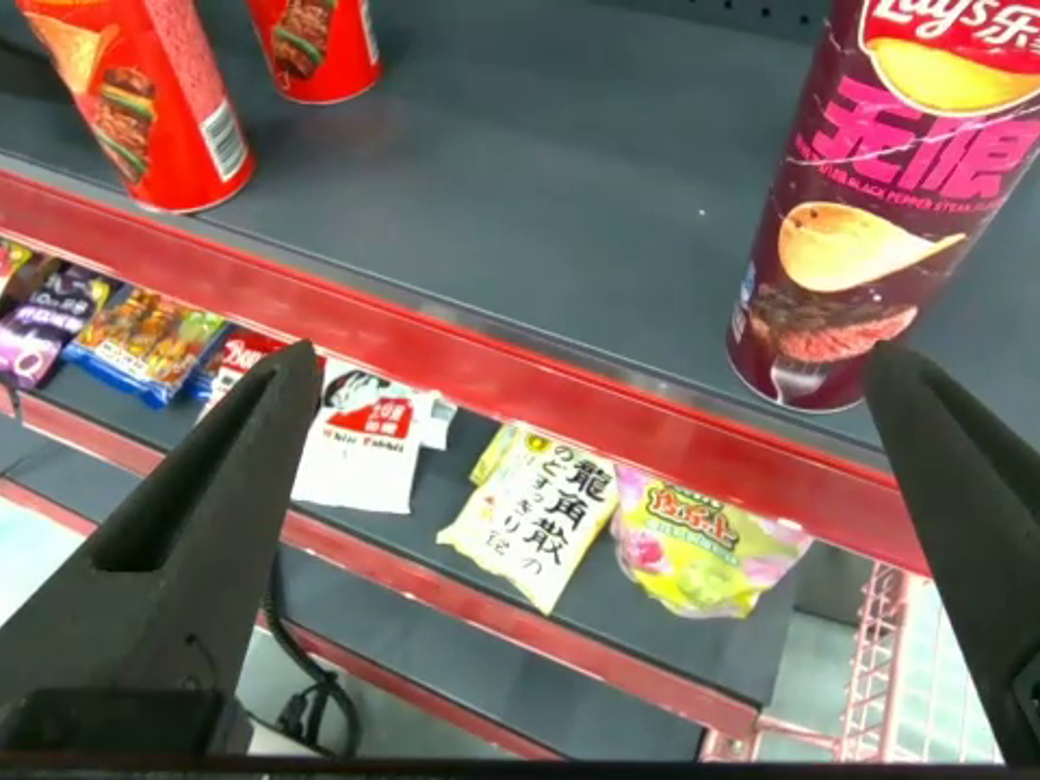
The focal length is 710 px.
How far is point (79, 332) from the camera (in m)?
0.826
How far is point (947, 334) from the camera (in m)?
0.306
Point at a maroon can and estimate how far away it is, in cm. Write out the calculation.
Position in the image: (926, 193)
Edges: (802, 89), (989, 222)
Size in the image = sqrt((989 - 802)^2 + (222 - 89)^2) = 229 px
Actual size: about 6.4 cm
Depth = focal length * actual size / size in the image = 710 * 6.4 / 229 = 19.8 cm
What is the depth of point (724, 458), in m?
0.295
